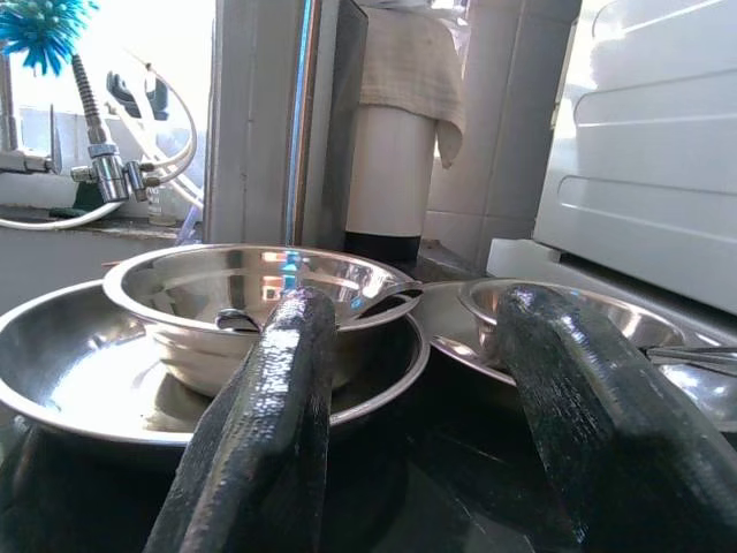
Taking depth into account, what's the distance between the spot at pixel (90,114) and the spot at pixel (187,421), in cm? Digits only.
=> 35
Say the depth of the spot at pixel (90,114). Use cm. Digits only.
=> 41
How much is the distance from the spot at pixel (278,225) to the spot at pixel (648,259), in cm? Digits only.
=> 31
What distance separates the spot at pixel (366,244) from the camera, in cm? Digits only.
=> 52
